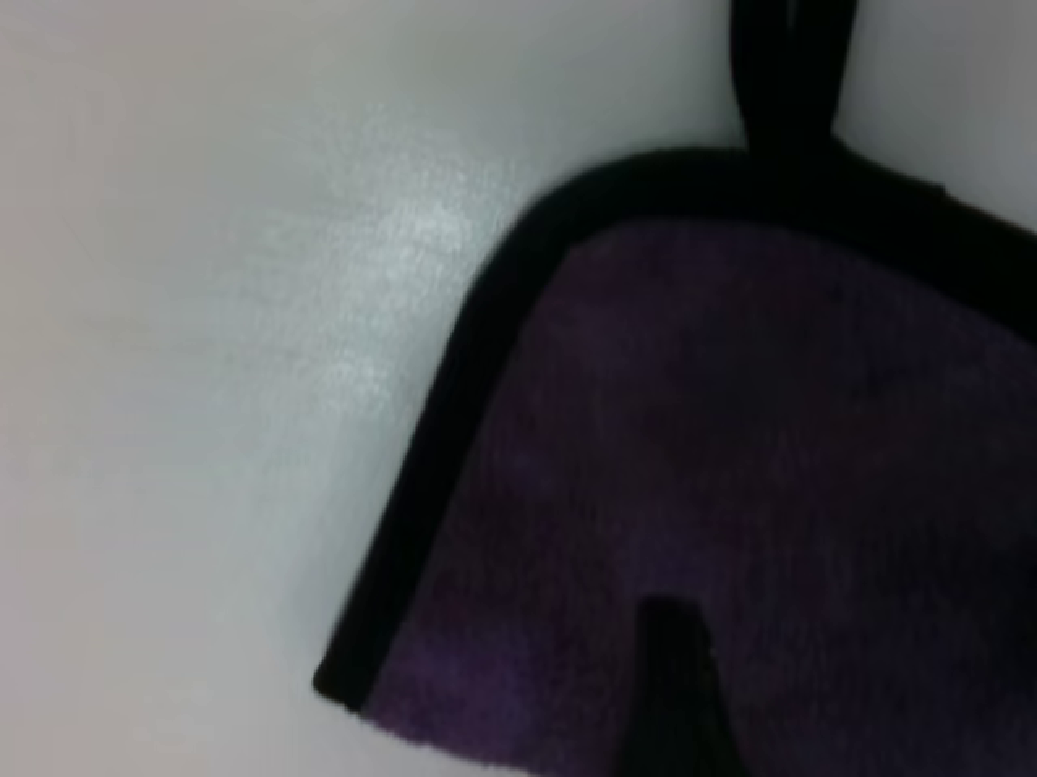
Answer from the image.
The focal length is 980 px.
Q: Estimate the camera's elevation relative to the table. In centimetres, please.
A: 16.9 centimetres
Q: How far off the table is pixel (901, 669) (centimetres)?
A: 1.5 centimetres
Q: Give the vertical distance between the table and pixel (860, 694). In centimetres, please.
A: 1.5 centimetres
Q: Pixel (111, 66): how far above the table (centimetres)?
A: 0.0 centimetres
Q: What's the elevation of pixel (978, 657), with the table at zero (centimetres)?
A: 1.6 centimetres
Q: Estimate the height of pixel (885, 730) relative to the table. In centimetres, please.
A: 1.7 centimetres
